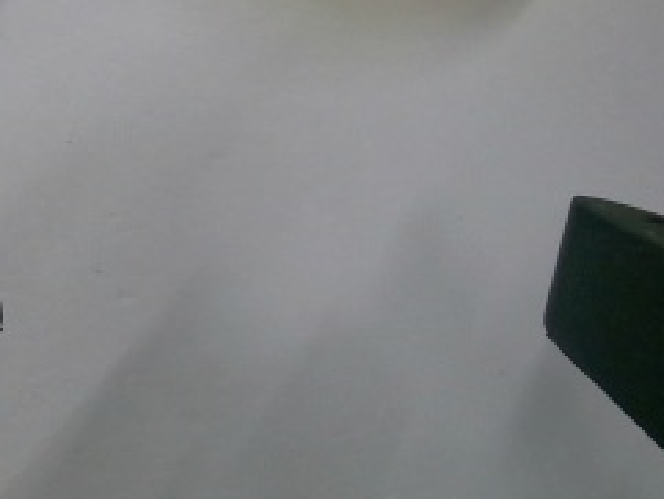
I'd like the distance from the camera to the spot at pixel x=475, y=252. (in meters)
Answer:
About 0.144 meters
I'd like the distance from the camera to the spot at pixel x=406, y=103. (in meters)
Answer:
About 0.162 meters
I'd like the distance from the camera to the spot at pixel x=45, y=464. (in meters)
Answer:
About 0.115 meters
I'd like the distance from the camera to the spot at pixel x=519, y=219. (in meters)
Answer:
About 0.149 meters
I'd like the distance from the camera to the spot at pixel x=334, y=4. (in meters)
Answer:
About 0.176 meters
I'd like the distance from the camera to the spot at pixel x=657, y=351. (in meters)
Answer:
About 0.072 meters
